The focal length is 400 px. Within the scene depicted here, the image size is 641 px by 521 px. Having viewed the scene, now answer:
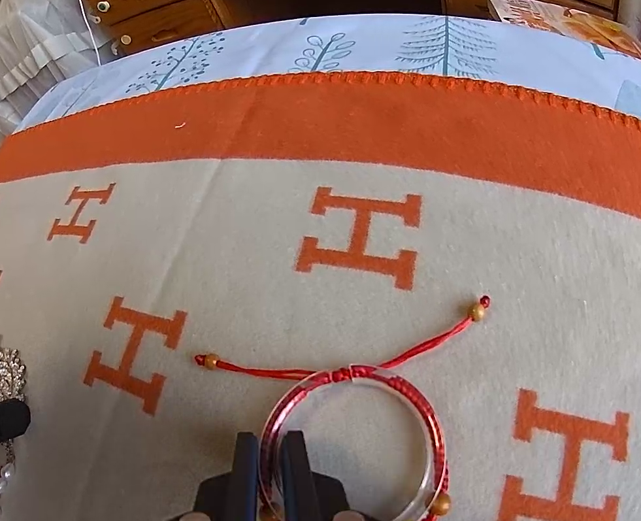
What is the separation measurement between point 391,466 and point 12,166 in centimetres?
40.3

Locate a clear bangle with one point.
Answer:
(359, 432)

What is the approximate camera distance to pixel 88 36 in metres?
0.890

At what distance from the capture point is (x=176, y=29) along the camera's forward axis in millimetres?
839

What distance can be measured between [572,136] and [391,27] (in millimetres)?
153

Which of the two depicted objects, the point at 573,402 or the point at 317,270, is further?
the point at 317,270

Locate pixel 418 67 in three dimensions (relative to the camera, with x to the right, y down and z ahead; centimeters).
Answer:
(6.1, -11.8, 21.7)

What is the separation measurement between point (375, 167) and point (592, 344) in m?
0.116

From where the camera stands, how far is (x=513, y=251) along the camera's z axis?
5.56 inches

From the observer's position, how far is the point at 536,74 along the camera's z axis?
0.198m

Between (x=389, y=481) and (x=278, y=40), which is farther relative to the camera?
(x=278, y=40)

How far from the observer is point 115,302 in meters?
0.169

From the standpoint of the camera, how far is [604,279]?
127 millimetres

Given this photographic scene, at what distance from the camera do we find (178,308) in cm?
15.9

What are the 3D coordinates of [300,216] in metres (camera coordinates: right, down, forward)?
(-0.008, -0.019, 0.170)

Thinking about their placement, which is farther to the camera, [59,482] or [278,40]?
[278,40]

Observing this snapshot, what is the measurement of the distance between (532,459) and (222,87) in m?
0.262

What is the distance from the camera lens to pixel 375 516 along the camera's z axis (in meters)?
0.103
